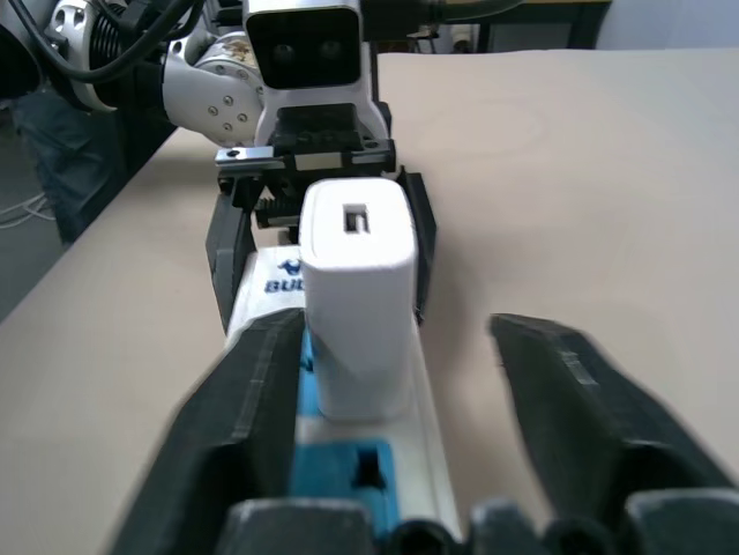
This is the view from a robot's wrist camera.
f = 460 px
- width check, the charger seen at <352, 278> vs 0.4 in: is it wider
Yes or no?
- yes
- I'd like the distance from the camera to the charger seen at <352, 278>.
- Close to 3.8 in.
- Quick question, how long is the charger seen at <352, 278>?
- around 2.5 in
